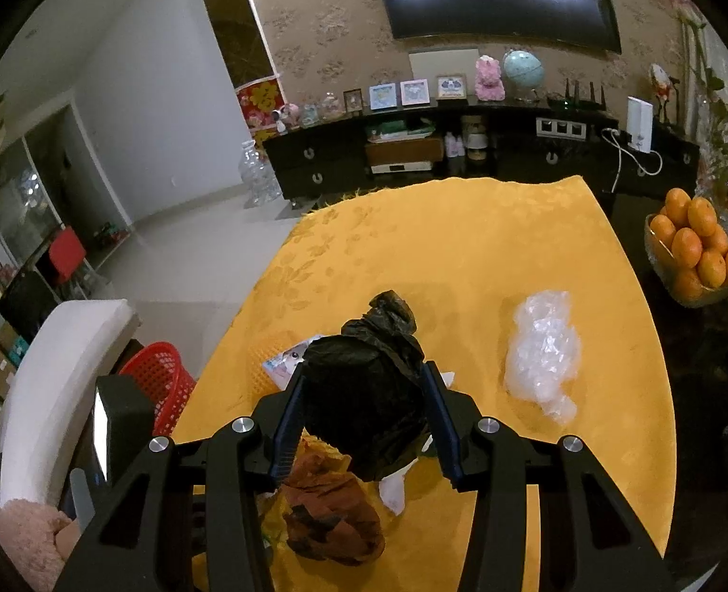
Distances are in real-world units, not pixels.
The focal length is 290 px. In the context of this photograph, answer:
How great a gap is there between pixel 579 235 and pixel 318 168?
4.099 feet

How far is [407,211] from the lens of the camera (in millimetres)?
485

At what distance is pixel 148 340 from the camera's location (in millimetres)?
1091

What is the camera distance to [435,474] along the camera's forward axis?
19.7cm

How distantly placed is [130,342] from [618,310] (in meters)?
0.933

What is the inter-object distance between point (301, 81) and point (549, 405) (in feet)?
6.160

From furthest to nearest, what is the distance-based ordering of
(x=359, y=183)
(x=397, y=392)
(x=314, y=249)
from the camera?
1. (x=359, y=183)
2. (x=314, y=249)
3. (x=397, y=392)

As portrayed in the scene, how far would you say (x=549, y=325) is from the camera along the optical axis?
0.654 feet

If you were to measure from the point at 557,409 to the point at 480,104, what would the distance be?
1.168 metres

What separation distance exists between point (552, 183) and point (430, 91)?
2.862 ft

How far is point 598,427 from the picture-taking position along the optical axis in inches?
6.80

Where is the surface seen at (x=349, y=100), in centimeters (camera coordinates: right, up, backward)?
(-6.8, 89.7, -112.8)

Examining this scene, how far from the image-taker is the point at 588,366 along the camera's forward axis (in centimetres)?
21.6

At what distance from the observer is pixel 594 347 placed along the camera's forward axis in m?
0.227

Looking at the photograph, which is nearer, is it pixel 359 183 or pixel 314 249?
pixel 314 249

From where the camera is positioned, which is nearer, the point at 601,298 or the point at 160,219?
the point at 601,298

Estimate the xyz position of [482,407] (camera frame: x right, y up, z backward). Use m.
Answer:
(0.102, -0.096, -0.227)

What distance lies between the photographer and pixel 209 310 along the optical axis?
1107mm

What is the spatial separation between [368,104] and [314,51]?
2.000 feet

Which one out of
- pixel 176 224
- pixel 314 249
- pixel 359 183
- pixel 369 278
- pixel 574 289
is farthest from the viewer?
pixel 176 224

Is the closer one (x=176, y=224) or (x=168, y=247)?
(x=168, y=247)

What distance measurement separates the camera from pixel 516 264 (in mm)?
338

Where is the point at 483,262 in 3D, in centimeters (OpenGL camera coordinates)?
(15.4, 4.4, -35.6)
